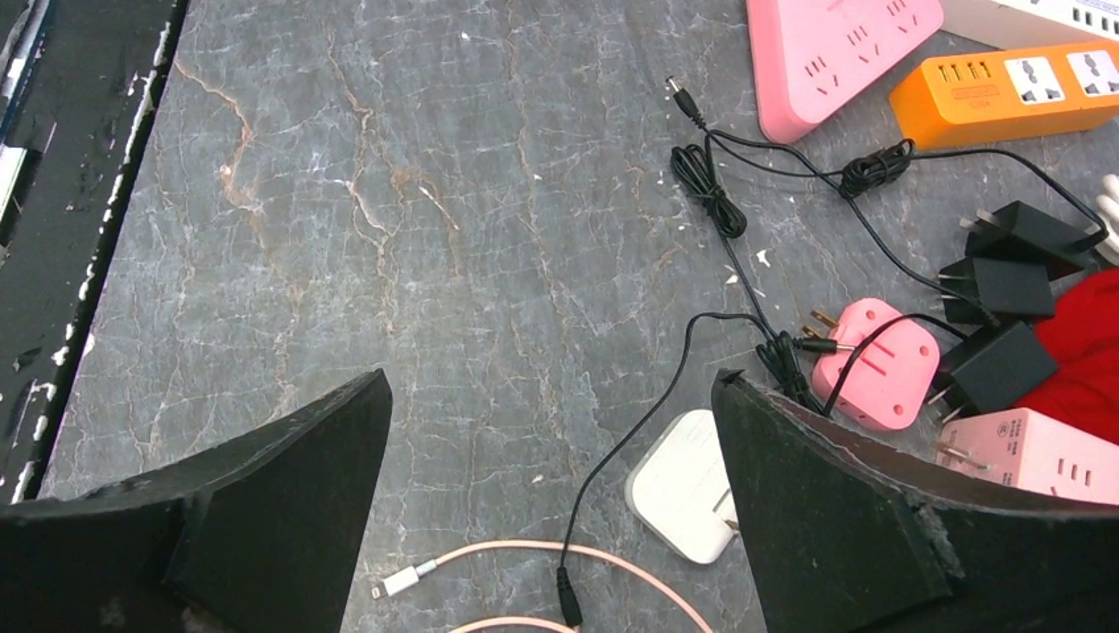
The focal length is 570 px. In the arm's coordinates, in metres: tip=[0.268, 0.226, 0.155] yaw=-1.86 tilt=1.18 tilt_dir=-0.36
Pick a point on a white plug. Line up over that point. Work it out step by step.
White plug: pixel (1109, 201)
Spot straight below the gripper: (504, 434)
Gap right in the picture ≈ 0.355 m
Gap up in the picture ≈ 0.138 m
Picture right, in the arm's axes = (cos(yaw), sin(yaw)) = (cos(-1.86), sin(-1.86)) = (-0.285, -0.958)
Picture up, in the arm's axes = (-sin(yaw), cos(yaw)) = (0.958, -0.285)
Move = gap right * picture right + gap up * picture up = 0.355 * (-0.285, -0.958) + 0.138 * (0.958, -0.285) = (0.031, -0.379) m
Target = tip + move = (0.268, 0.226) + (0.031, -0.379) = (0.299, -0.153) m
Distance to move = sqrt(0.031^2 + (-0.379)^2) = 0.380 m
Lined up before the move (within 0.02 m)? 0.380 >= 0.02, so no
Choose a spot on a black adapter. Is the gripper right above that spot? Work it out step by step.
Black adapter: pixel (1000, 284)
Spot straight below the gripper: (504, 434)
Gap right in the picture ≈ 0.280 m
Gap up in the picture ≈ 0.084 m
Picture right, in the arm's axes = (cos(yaw), sin(yaw)) = (cos(-1.86), sin(-1.86)) = (-0.285, -0.958)
Picture up, in the arm's axes = (-sin(yaw), cos(yaw)) = (0.958, -0.285)
Move = gap right * picture right + gap up * picture up = 0.280 * (-0.285, -0.958) + 0.084 * (0.958, -0.285) = (0.001, -0.292) m
Target = tip + move = (0.268, 0.226) + (0.001, -0.292) = (0.269, -0.066) m
Distance to move = sqrt(0.001^2 + (-0.292)^2) = 0.292 m
Lined up (within 0.02 m)? 0.292 >= 0.02, so no
